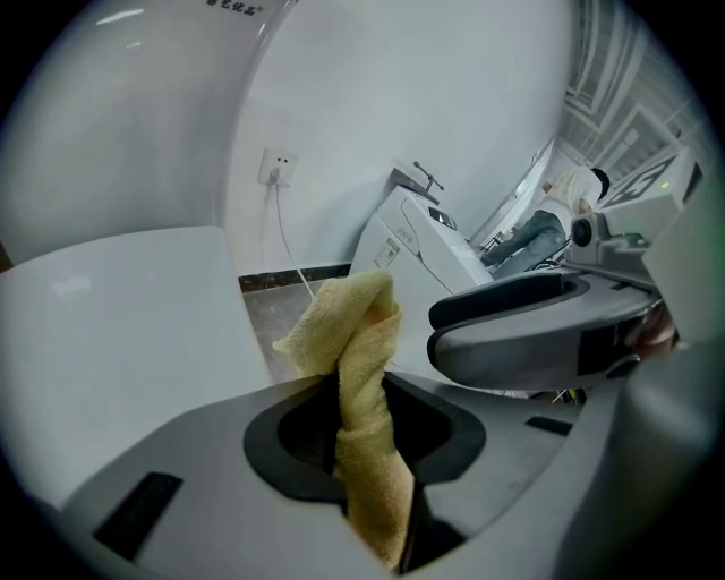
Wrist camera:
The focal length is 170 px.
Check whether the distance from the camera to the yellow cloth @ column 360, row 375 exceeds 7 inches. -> no
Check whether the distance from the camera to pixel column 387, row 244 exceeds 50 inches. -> no
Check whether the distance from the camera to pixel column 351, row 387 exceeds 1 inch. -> yes
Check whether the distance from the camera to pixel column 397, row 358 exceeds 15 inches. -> yes
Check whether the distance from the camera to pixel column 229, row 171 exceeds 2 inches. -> yes
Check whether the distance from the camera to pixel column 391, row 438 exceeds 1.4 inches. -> yes
